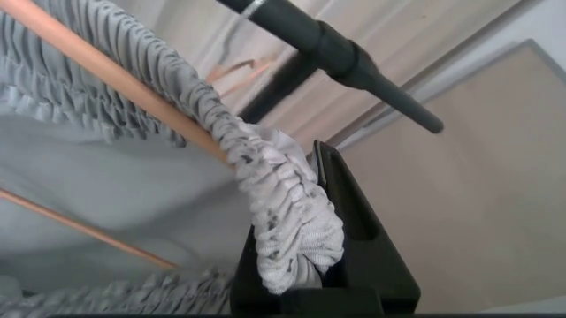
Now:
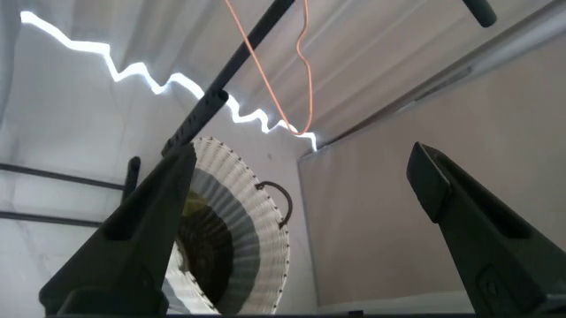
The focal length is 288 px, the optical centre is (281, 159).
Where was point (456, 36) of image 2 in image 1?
[395, 68]
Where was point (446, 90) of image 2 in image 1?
[392, 121]
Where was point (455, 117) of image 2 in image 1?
[405, 148]
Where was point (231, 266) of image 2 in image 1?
out of view
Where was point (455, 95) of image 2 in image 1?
[402, 127]
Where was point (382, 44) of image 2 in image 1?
[326, 82]
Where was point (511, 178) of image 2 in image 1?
[465, 209]
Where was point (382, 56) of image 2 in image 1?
[327, 92]
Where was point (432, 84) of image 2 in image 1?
[379, 111]
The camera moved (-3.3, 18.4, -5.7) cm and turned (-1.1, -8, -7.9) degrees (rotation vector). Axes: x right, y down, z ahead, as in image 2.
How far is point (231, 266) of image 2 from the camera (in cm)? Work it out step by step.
In image 1: out of view, so can't triangulate
Depth ≈ 101.3 cm
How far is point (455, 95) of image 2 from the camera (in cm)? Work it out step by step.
In image 1: (402, 127)
Lens distortion: small
Corrected for the turn = (402, 127) rotated by (1.1, 8, 7.9) degrees = (457, 140)
Disparity in y = 140 - 95 = 45 px
Pixels from centre = 140 - 159 = -19 px
Depth = (focal length · move down - pixels from centre · move ahead) / disparity = (288 · 18.4 - (-19) · (-5.7)) / 45 = (5299.2 - 108.3) / 45 = 5190.9 / 45 = 115.4 cm
